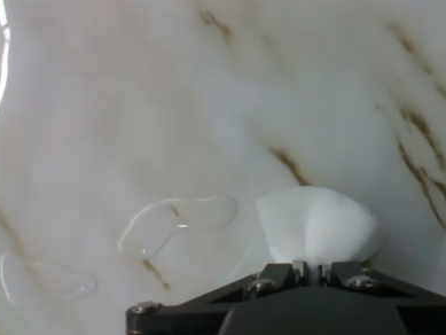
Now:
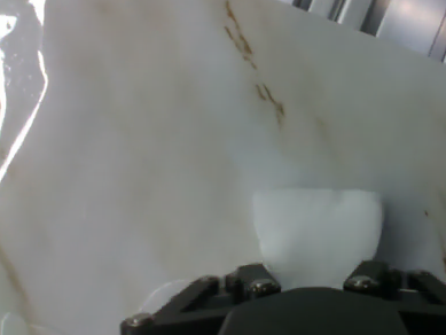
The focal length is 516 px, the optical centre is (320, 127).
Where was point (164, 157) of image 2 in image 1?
[125, 92]
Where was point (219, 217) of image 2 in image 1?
[185, 139]
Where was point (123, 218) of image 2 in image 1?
[96, 153]
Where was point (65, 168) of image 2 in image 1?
[35, 115]
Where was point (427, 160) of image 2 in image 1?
[370, 57]
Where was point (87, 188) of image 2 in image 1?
[59, 131]
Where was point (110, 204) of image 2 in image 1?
[82, 142]
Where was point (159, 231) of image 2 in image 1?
[132, 160]
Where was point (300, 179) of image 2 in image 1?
[255, 93]
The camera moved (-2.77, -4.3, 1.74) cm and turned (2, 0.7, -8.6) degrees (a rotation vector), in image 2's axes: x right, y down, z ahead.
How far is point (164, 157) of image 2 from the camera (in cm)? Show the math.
Match in image 1: (125, 92)
Lens distortion: small
Without the rotation = (125, 92) rotated by (-2, -0.7, 8.6) degrees = (124, 81)
Shift in y = 81 - 157 = -76 px
Pixels from centre = 81 - 127 = -46 px
Depth = (focal length * move down - pixels from centre * move ahead) / shift = (516 * (-4.3) - (-46) * 1.74) / (-76) = (-2218.8 - (-80.04)) / (-76) = -2138.76 / (-76) = 28.1 cm
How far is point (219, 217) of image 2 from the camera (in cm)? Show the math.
Match in image 1: (185, 139)
Lens distortion: small
Without the rotation = (185, 139) rotated by (-2, -0.7, 8.6) degrees = (177, 136)
Shift in y = 136 - 217 = -81 px
Pixels from centre = 136 - 127 = 9 px
Depth = (focal length * move down - pixels from centre * move ahead) / shift = (516 * (-4.3) - 9 * 1.74) / (-81) = (-2218.8 - 15.66) / (-81) = -2234.46 / (-81) = 27.6 cm
